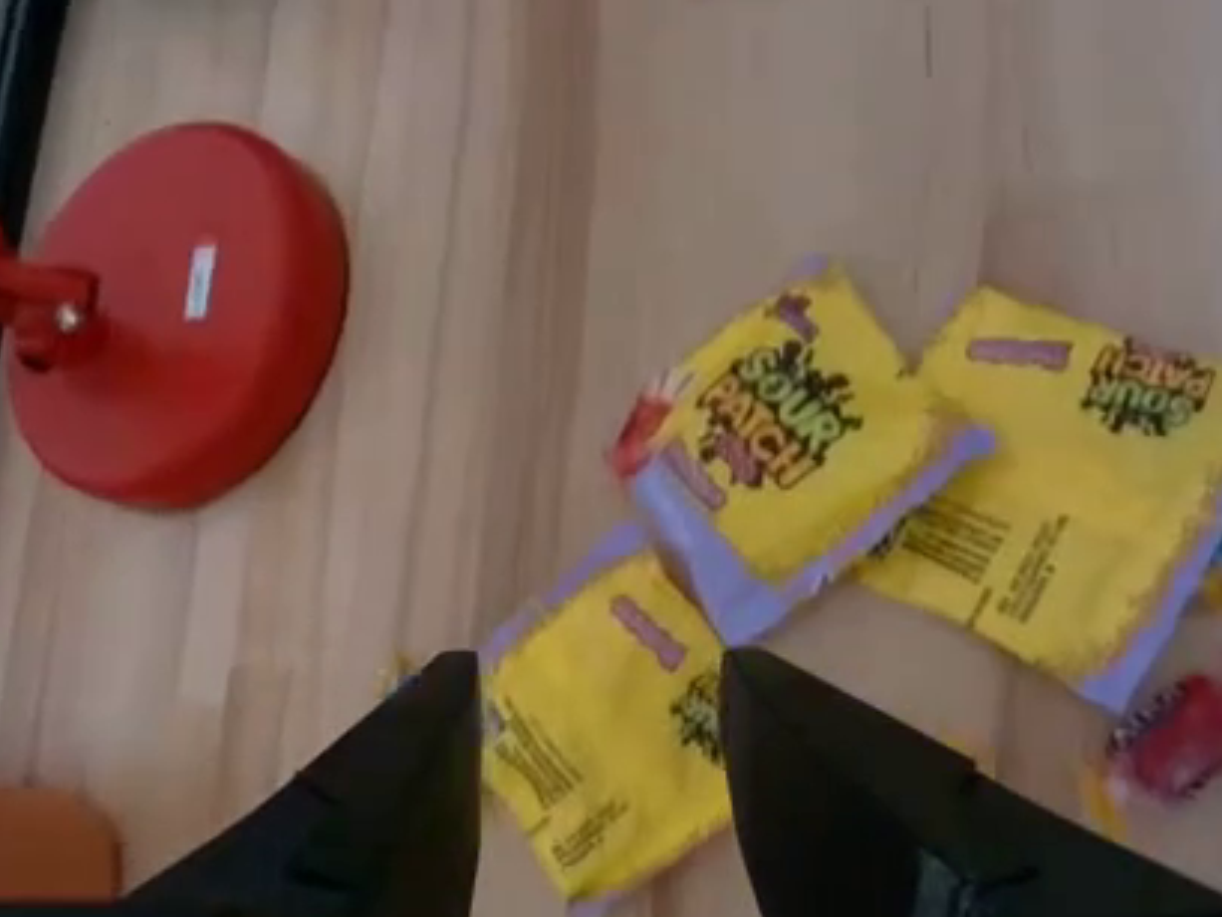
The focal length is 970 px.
Operator: What's the depth to the yellow packet near x=602, y=763 (inches)? Number only.
Robot: 10
Operator: Grasp planning: width of the Sour Patch packet near x=781, y=446 (inches)? Number only.
Robot: 3
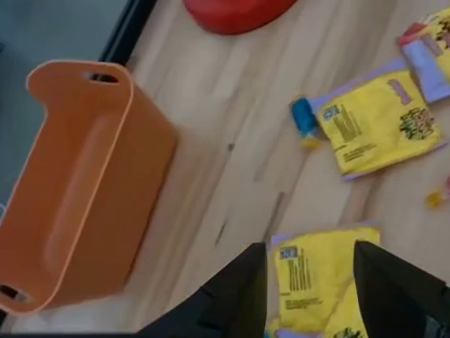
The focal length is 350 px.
Operator: What's the depth to the yellow packet near x=375, y=120 (inches)? Number only.
Robot: 10
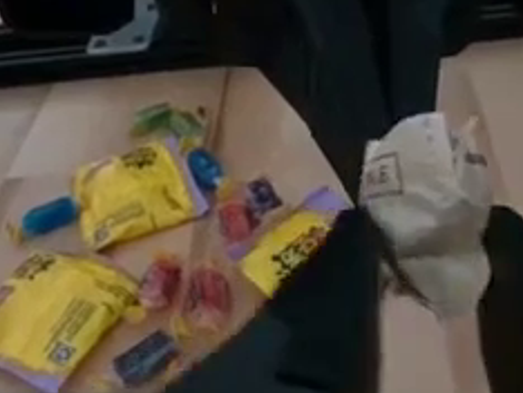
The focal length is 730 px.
Operator: What's the depth to the yellow packet near x=63, y=300 (inches)? Number only.
Robot: 15
